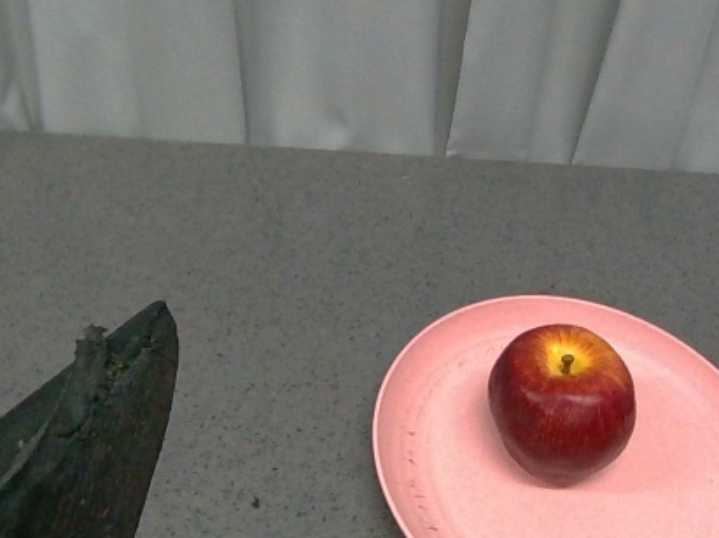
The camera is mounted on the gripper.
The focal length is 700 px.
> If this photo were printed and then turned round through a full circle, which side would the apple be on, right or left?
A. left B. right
B.
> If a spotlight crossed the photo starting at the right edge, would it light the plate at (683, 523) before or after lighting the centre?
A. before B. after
A.
